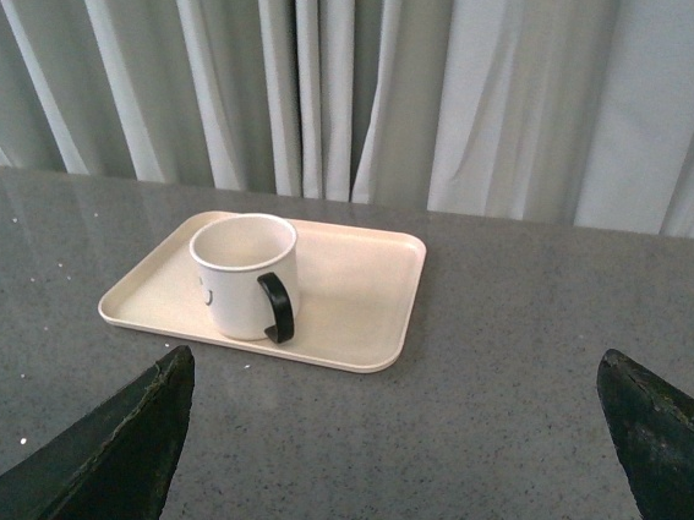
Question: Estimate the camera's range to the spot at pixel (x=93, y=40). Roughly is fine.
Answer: Depth: 27 inches.

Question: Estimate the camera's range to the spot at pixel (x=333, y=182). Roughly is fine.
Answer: Depth: 27 inches.

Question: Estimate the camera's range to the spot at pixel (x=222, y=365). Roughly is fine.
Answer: Depth: 17 inches.

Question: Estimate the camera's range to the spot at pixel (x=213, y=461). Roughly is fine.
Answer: Depth: 14 inches.

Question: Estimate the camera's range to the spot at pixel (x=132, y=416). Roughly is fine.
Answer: Depth: 3 inches.

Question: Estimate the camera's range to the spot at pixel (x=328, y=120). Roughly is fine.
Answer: Depth: 25 inches.

